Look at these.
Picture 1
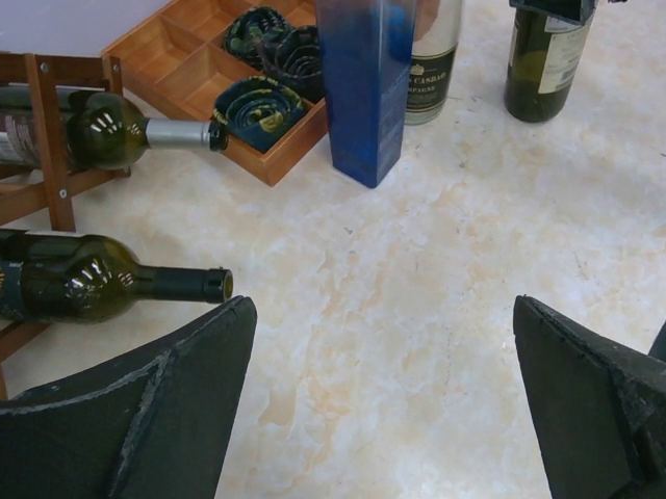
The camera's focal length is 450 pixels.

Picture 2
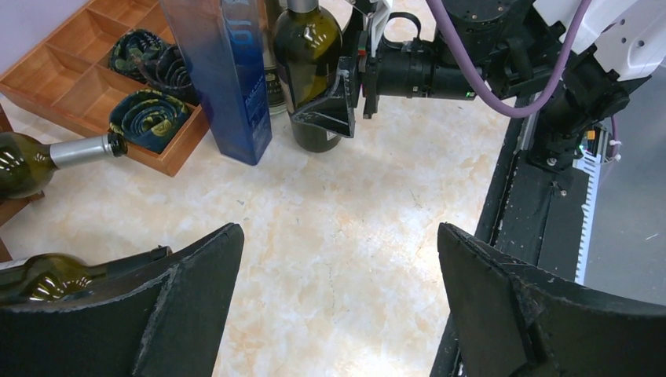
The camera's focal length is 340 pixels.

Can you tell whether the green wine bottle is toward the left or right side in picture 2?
Left.
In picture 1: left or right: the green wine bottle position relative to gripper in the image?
Left.
